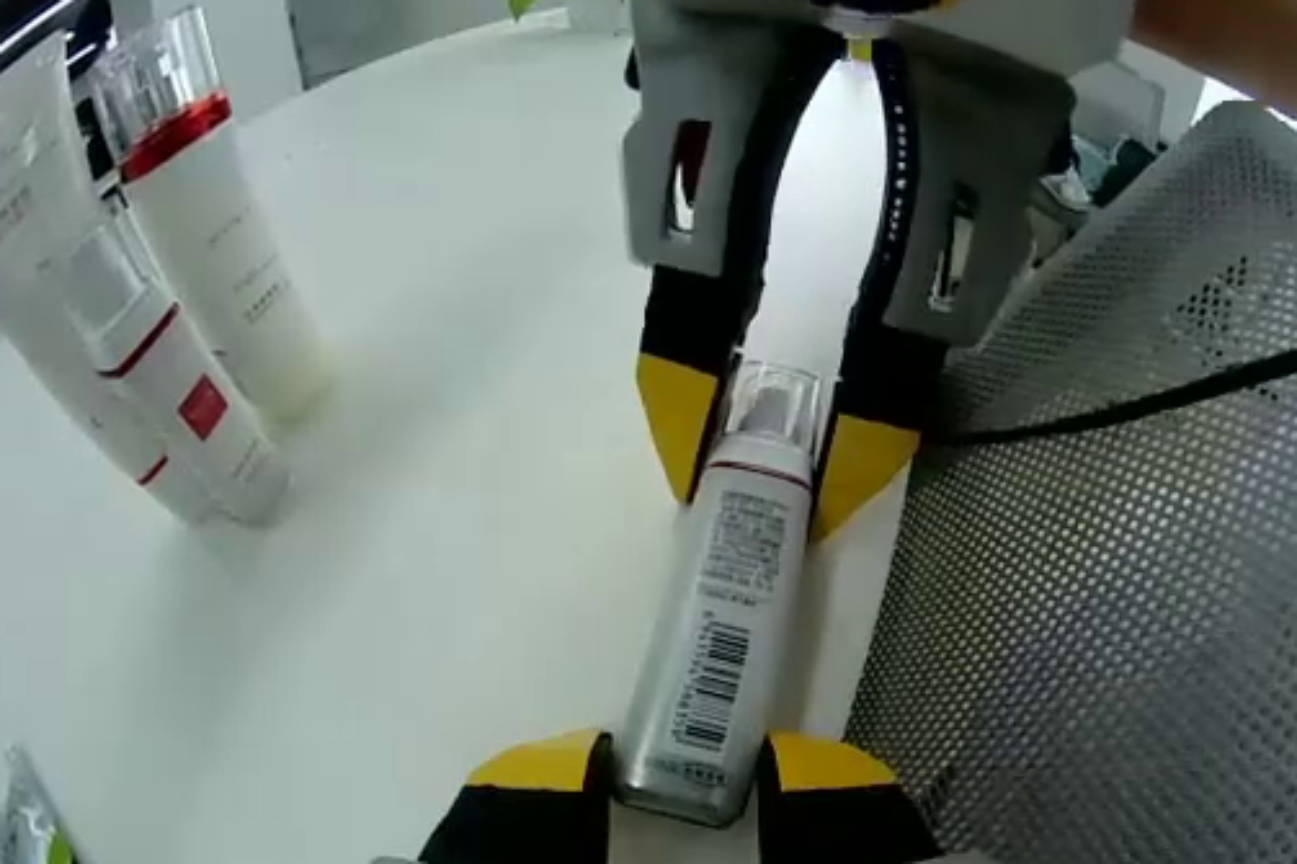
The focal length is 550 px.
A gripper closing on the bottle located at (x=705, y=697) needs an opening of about three centimetres.
